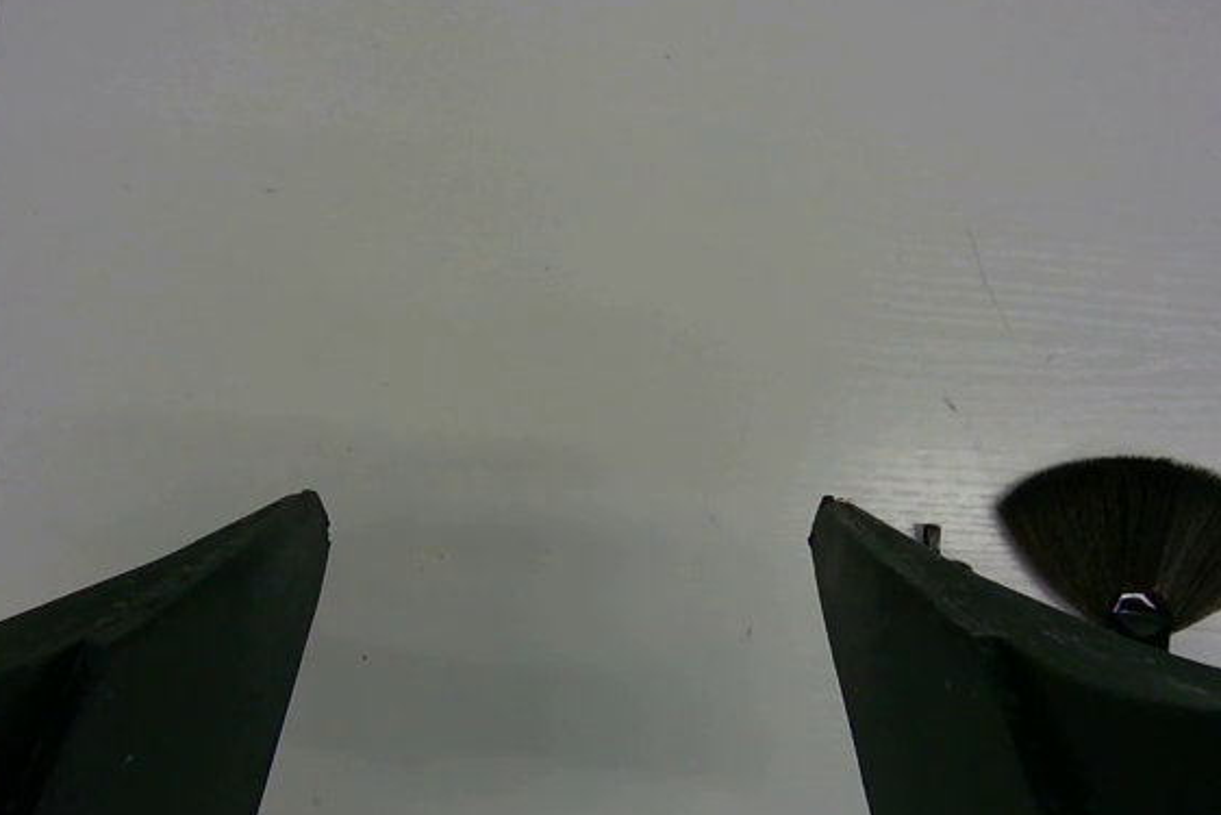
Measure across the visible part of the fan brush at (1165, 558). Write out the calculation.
Real size ≈ 5.1 cm
Opposite edges: (1102, 458), (1203, 618)
Apparent size = √((1203 - 1102)² + (618 - 458)²) = 189 px
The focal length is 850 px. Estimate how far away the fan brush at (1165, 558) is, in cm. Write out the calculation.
Distance = focal length · real size / apparent size = 850 · 5.1 / 189 = 22.9 cm
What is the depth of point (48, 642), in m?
0.082
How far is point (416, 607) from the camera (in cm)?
27.5
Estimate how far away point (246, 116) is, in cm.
30.7
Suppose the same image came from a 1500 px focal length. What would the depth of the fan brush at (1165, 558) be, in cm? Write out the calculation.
Distance = focal length · real size / apparent size = 1500 · 5.1 / 189 = 40.5 cm
